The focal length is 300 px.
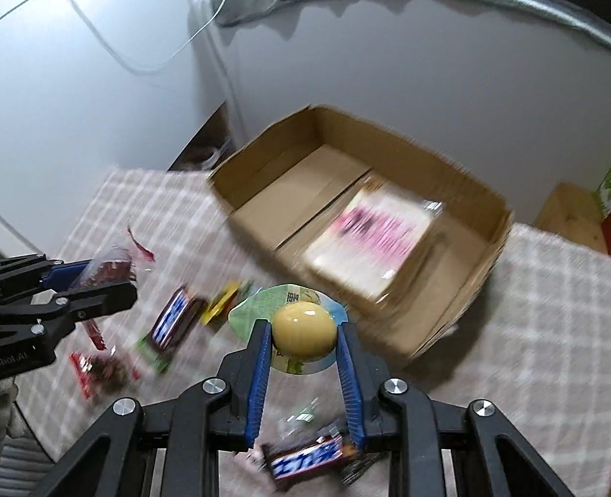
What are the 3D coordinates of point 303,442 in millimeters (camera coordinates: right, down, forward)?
(-1, 142, 186)

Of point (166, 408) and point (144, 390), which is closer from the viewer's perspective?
point (166, 408)

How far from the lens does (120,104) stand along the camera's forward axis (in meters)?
0.452

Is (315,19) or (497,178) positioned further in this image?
(497,178)

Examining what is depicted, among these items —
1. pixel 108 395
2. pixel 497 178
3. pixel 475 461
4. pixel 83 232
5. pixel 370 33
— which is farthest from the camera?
pixel 497 178

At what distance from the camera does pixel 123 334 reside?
277 millimetres

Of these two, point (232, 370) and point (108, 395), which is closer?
point (232, 370)

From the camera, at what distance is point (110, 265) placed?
0.503 feet

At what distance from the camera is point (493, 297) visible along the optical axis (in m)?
0.237

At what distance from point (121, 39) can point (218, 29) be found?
267 millimetres

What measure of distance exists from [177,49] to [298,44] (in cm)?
28.4

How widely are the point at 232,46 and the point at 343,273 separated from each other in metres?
0.681

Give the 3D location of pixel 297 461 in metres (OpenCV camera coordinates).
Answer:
(-0.005, 0.154, 0.176)

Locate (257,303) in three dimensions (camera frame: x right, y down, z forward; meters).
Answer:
(-0.021, 0.025, 0.131)

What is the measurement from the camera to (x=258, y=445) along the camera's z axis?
203 mm

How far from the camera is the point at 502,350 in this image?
210mm

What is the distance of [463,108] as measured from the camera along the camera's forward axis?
0.561m

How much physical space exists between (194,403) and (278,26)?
0.721m

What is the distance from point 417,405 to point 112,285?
159 millimetres

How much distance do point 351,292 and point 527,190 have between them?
0.757 meters

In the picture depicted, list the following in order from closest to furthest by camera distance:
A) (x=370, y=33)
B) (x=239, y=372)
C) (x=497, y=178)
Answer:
(x=239, y=372) → (x=370, y=33) → (x=497, y=178)

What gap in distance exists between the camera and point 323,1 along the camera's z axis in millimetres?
458

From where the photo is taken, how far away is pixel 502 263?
25.3cm
